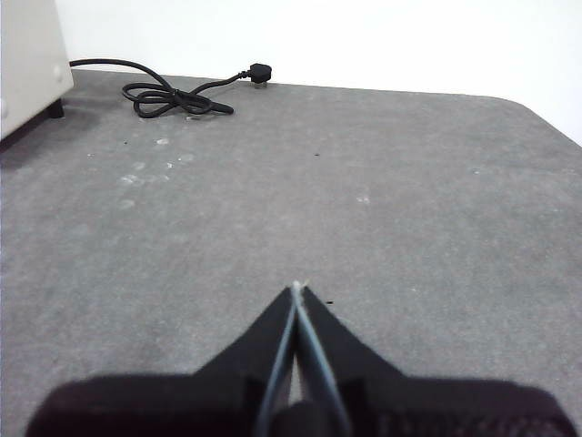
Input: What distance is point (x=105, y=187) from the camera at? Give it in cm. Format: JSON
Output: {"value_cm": 39.4}
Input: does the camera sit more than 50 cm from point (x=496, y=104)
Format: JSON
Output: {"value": true}
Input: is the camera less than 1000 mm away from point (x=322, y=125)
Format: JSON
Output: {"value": true}
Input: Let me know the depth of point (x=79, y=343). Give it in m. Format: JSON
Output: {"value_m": 0.246}
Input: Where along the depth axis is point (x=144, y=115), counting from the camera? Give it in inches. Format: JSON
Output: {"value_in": 21.3}
